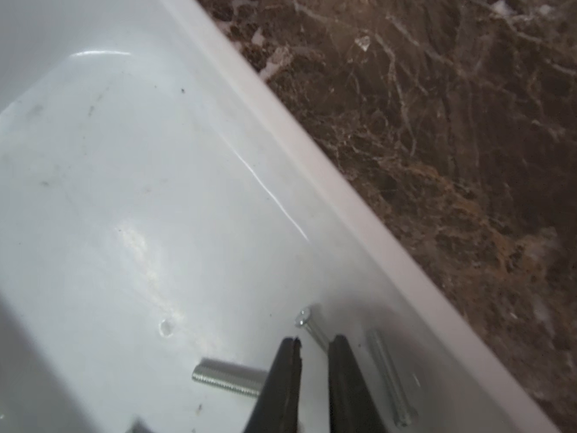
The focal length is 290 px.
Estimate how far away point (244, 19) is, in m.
0.129
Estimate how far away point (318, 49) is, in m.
0.128
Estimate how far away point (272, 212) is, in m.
0.120
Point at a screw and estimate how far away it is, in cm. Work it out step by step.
Pixel: (305, 320)
Endpoints: (300, 311), (320, 346)
Size in pixels = sqrt((320 - 300)^2 + (346 - 311)^2) = 40 px
Physical size: about 1.5 cm
Depth = focal length * physical size / size in pixels = 290 * 1.5 / 40 = 10.9 cm
